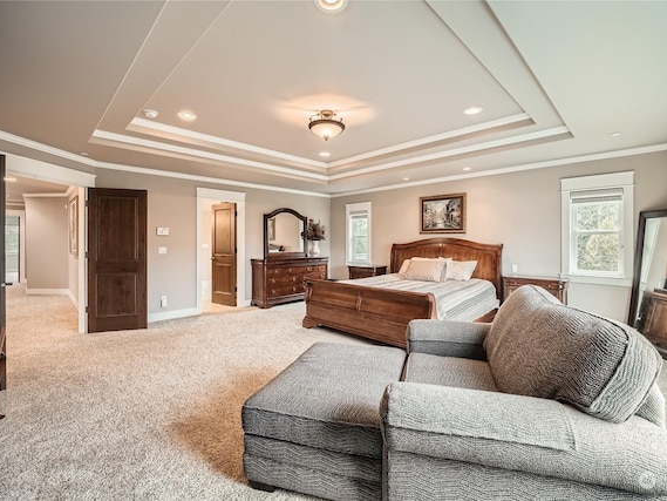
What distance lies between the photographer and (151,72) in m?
2.43

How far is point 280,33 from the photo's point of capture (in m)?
2.20

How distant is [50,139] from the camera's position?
3.77 metres

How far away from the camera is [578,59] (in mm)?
2088

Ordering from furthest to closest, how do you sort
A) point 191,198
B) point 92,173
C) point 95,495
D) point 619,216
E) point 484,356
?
point 191,198 → point 92,173 → point 619,216 → point 484,356 → point 95,495

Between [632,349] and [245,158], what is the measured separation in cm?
488

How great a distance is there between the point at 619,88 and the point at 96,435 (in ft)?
14.6

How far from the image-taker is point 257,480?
1.63 m

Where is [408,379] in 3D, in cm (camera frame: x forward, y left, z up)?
(178, -41, -71)

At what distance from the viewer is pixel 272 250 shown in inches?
269

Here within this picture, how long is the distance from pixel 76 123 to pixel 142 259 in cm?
207

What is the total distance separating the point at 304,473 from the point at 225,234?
18.5 ft

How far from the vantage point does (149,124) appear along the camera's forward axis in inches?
154

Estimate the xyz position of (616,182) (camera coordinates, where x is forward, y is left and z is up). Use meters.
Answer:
(4.01, -3.60, 0.87)

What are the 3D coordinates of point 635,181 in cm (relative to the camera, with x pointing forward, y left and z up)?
(389, -376, 86)

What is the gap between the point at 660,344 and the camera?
3.40 meters

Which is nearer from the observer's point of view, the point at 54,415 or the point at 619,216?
the point at 54,415

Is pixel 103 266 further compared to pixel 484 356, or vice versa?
pixel 103 266

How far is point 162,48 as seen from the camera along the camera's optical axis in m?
2.14

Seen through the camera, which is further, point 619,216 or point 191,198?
point 191,198

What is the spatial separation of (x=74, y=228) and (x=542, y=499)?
7555mm

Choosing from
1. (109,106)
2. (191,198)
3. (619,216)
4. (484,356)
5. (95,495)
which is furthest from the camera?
(191,198)

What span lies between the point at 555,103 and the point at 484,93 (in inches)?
23.4
